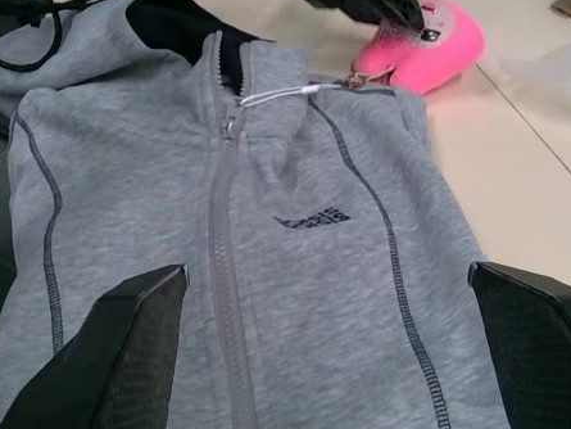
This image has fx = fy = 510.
How far is the point at x=238, y=55 from me, looking through this camera (cm)? No need to be exact. Return JSON.
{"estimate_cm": 36}

How far is the small dark printed logo at pixel x=311, y=220 from me, looking through this camera (cm)? No need to be exact. Return JSON.
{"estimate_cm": 29}

How far is the zip at pixel x=229, y=261 from me, looking through this camera (cm)? No need to be exact. Return JSON.
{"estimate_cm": 27}

How far is the point at x=411, y=231 from me, looking through this camera (cm)? No need to be exact. Return JSON.
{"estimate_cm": 29}

How far is the point at x=89, y=125 from me, looking through this camera (cm)? No need to be exact. Return JSON.
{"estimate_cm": 33}

